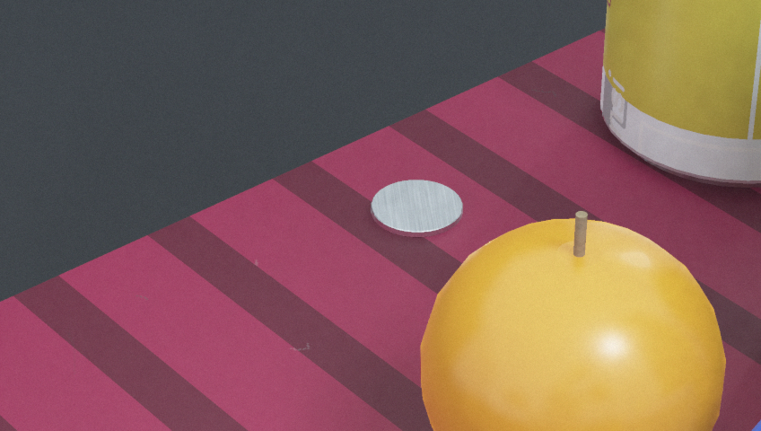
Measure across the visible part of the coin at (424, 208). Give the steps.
Actual size: about 2.4 cm
Edges: (371, 208), (462, 208)
Size in the image = 462 - 371 = 91 px
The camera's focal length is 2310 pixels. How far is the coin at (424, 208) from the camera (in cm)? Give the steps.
Depth = focal length * actual size / size in the image = 2310 * 2.4 / 91 = 60.9 cm
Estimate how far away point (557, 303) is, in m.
0.478
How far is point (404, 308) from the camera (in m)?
0.574
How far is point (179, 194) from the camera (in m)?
0.967
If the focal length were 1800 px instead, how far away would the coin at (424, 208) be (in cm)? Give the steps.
Depth = focal length * actual size / size in the image = 1800 * 2.4 / 91 = 47.5 cm
